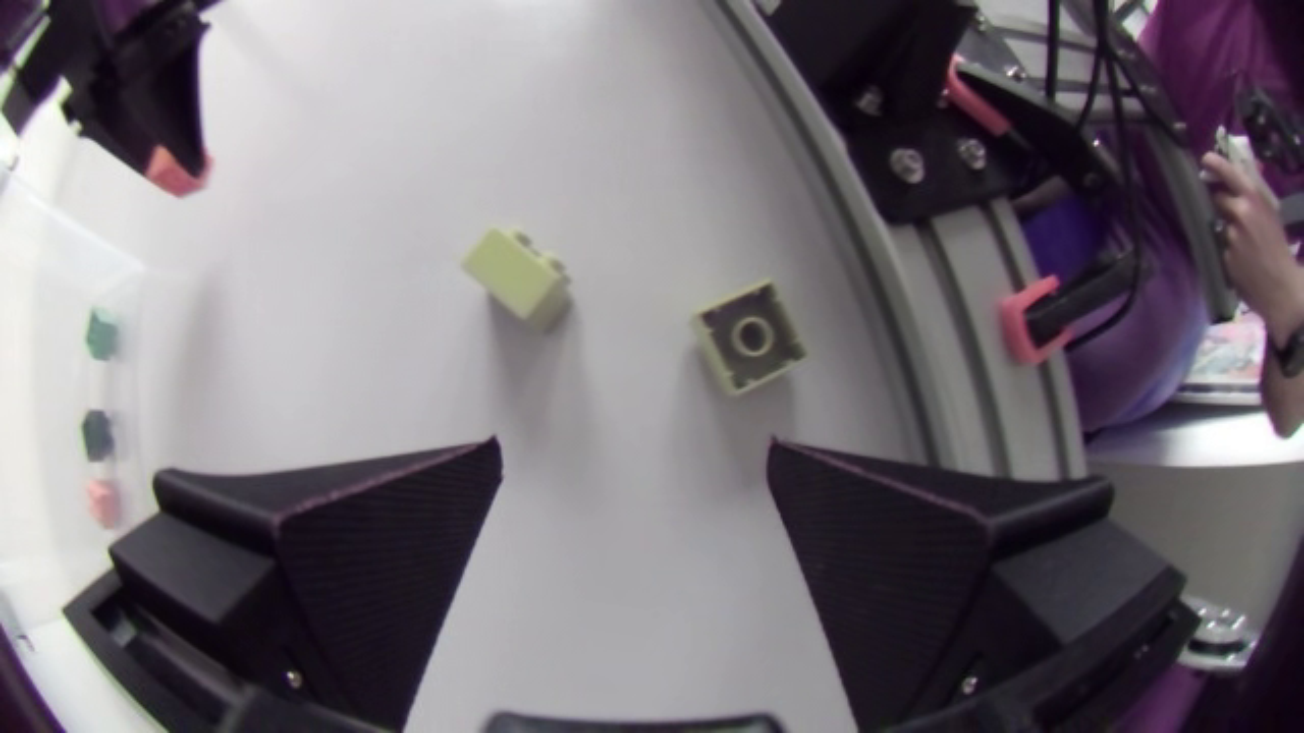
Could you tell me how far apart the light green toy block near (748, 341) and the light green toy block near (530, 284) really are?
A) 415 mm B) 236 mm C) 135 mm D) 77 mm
D

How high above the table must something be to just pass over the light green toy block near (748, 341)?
24 mm

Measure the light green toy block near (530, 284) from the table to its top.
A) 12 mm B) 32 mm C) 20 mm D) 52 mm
B

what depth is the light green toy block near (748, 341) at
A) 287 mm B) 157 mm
B

